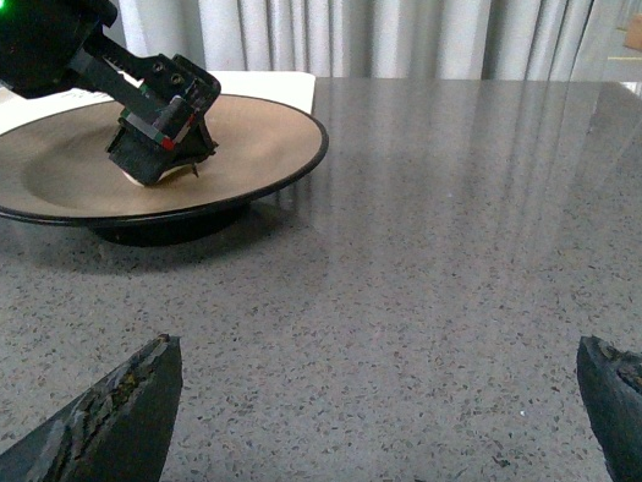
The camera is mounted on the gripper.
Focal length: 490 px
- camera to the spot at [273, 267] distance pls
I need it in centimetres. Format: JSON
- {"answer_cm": 27.8}
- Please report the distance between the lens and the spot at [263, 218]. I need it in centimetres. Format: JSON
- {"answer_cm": 32.7}
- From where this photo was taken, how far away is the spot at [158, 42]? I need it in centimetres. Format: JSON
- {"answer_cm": 69.5}
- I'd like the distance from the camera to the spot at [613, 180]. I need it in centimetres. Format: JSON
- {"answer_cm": 39.0}
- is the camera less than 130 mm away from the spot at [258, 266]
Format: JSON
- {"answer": false}
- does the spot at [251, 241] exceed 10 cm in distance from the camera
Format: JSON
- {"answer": true}
